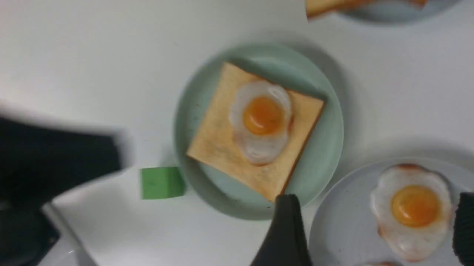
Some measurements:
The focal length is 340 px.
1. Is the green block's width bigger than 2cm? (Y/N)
Y
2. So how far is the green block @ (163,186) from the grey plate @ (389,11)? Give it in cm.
roughly 30.0cm
